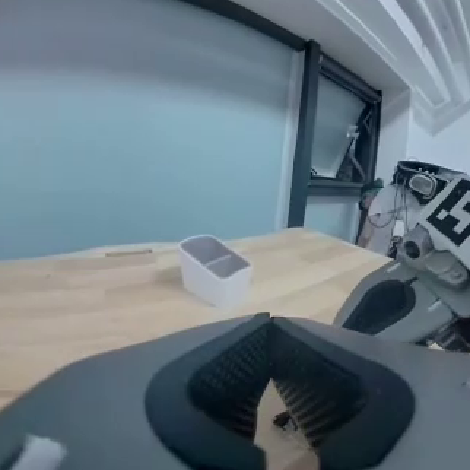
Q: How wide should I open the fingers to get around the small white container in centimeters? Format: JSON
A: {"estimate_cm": 14.2}
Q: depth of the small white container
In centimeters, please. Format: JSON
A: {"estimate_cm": 34.9}
